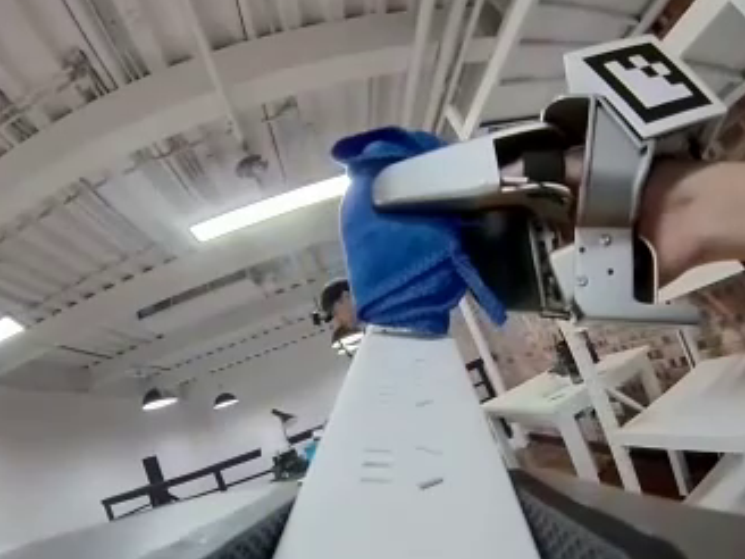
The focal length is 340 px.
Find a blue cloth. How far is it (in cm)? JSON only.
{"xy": [412, 271], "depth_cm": 17.5}
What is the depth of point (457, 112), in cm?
134.3
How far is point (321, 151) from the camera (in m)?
2.45
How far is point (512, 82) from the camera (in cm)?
104.0
